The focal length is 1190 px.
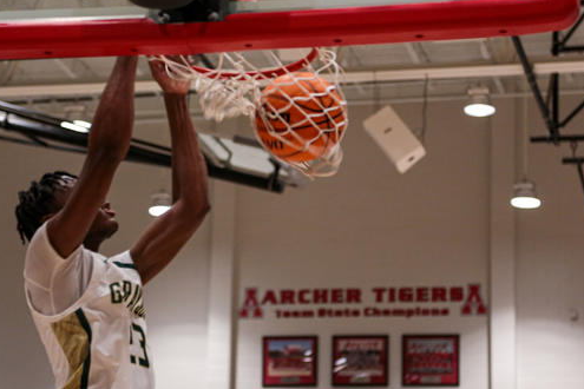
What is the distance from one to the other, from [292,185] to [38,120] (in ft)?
12.3

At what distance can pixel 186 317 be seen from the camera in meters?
16.5

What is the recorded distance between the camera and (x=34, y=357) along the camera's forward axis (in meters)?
16.8

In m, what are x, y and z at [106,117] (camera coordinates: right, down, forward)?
(-0.55, -0.23, 3.51)

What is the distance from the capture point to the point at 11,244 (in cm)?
1735

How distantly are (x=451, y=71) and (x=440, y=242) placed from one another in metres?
3.36

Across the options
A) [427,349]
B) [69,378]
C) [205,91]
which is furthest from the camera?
[427,349]

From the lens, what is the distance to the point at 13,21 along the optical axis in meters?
3.53

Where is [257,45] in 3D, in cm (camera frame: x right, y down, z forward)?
(-10, -43, 344)

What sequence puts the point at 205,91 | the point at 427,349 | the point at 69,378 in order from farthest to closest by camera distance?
the point at 427,349, the point at 205,91, the point at 69,378

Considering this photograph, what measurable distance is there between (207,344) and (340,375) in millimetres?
1898

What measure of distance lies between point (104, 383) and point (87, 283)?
31 centimetres

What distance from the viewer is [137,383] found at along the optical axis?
3.65 metres

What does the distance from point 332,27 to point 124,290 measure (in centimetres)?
106

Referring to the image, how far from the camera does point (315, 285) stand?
641 inches

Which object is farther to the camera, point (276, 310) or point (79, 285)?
point (276, 310)

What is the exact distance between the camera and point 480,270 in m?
15.8

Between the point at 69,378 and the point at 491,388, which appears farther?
the point at 491,388

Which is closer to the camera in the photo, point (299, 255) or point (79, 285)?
point (79, 285)

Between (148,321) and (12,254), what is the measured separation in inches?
103

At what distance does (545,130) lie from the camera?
15.9m

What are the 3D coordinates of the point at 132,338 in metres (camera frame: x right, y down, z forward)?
(-0.49, 0.45, 3.69)

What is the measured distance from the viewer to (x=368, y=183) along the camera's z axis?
16.3m
